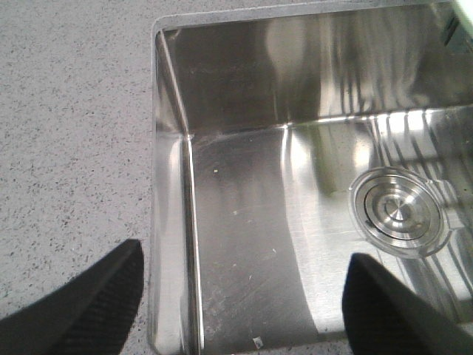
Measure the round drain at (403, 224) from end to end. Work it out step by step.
Real size ~ 13.1 cm
Endpoints: (375, 169), (420, 255)
Apparent size = sqrt((420 - 375)**2 + (255 - 169)**2) = 97 px
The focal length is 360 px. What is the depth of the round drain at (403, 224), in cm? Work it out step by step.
Depth = focal length * real size / apparent size = 360 * 13.1 / 97 = 48.6 cm
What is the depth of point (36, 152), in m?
0.31
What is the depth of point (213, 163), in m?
0.54
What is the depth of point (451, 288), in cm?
45.5
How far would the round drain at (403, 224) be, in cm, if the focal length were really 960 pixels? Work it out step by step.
Depth = focal length * real size / apparent size = 960 * 13.1 / 97 = 129.6 cm
